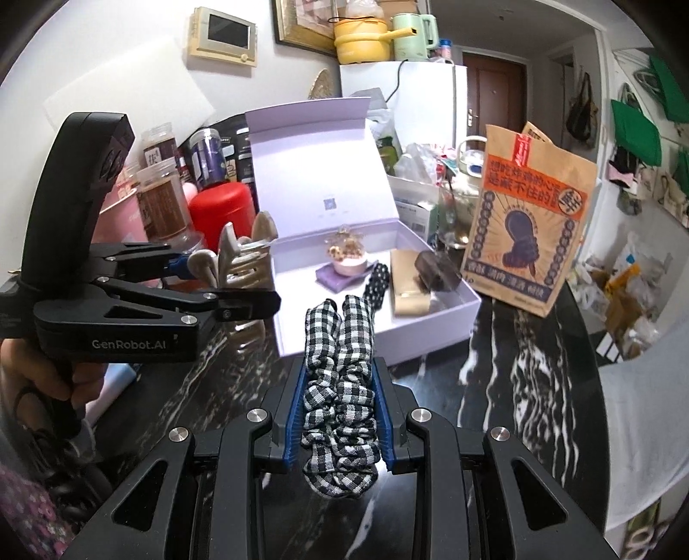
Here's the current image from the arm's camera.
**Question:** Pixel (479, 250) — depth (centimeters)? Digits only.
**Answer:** 32.4

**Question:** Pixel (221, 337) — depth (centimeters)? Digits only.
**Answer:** 32.9

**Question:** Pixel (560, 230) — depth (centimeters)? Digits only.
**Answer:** 23.6

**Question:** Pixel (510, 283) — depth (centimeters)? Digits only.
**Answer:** 31.4

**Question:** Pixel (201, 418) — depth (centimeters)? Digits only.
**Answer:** 23.8

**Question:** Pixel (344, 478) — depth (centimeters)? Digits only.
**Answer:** 8.3

